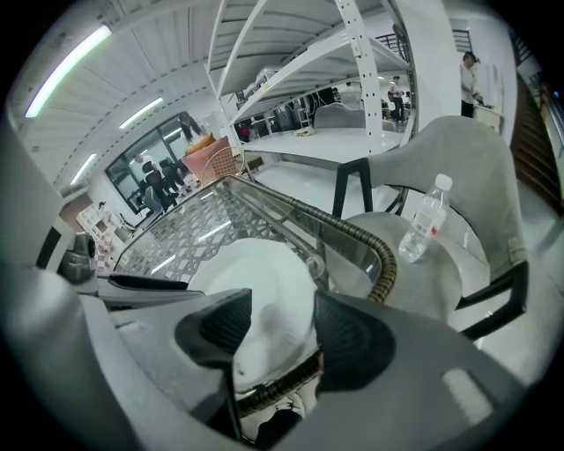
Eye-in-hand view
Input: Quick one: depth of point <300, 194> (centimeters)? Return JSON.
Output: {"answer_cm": 122}
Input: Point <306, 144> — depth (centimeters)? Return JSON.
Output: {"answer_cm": 71}
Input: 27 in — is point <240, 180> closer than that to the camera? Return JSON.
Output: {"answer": true}
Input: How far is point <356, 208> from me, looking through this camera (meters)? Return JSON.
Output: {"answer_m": 0.85}
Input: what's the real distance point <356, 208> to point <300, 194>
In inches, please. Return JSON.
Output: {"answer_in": 21}
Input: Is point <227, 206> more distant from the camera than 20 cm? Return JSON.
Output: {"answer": true}
